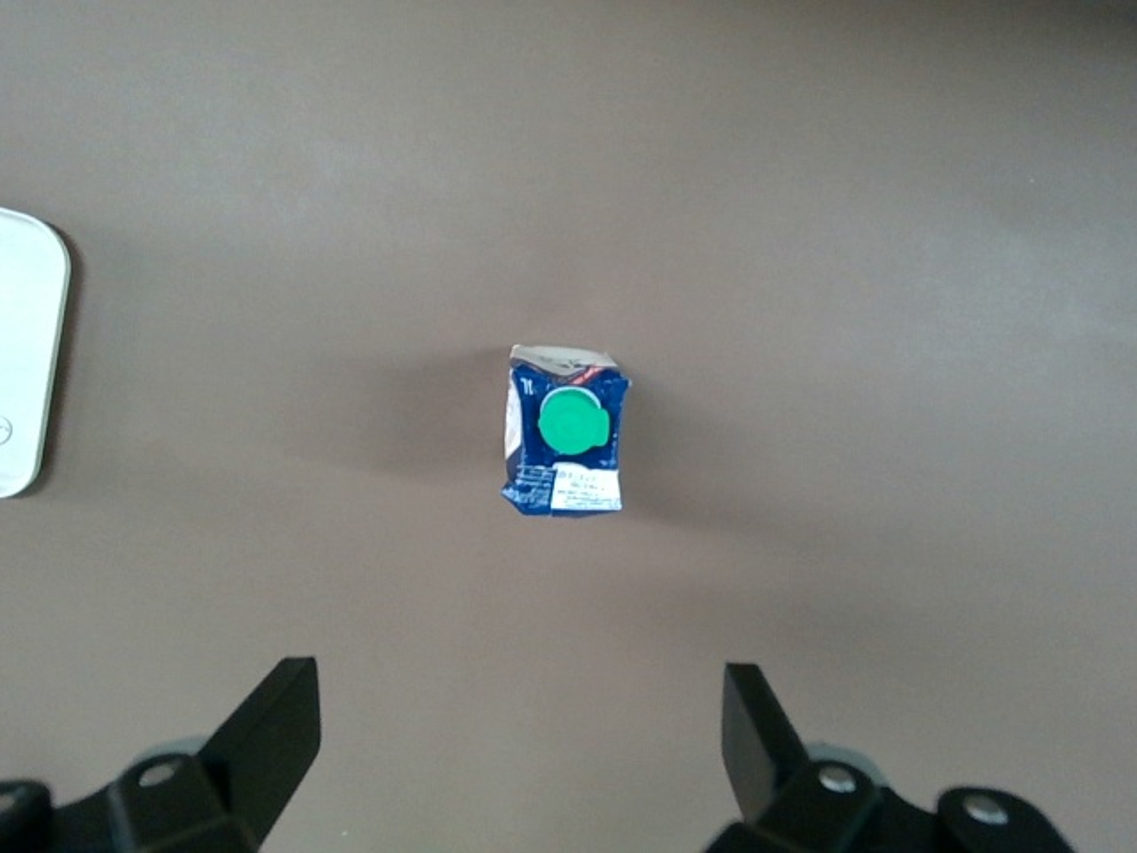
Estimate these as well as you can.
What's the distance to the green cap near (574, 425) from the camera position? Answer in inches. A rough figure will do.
13 in
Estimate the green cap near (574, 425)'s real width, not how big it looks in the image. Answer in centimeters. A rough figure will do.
4 cm
